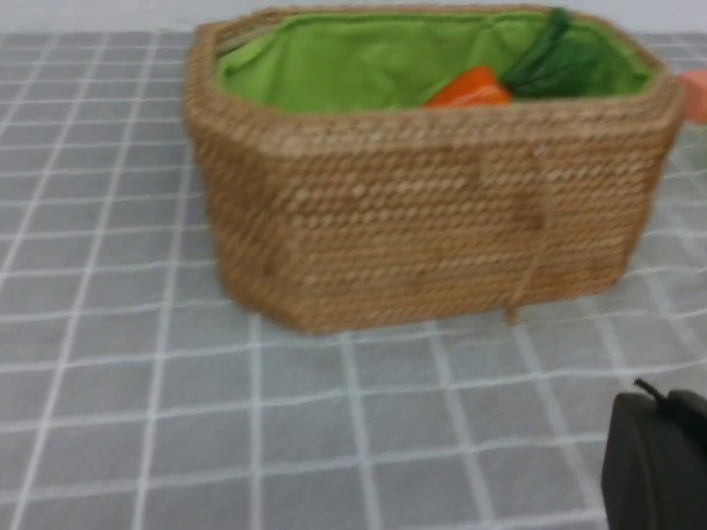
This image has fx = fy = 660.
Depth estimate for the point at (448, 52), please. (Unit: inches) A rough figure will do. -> 17 in.
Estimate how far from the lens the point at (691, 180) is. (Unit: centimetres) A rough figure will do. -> 49 cm.
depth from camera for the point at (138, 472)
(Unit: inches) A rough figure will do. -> 12 in.
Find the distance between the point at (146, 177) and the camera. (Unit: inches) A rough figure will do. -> 19 in.
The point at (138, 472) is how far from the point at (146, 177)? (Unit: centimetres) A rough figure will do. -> 25 cm.
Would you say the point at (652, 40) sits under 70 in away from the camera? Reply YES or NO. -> YES.
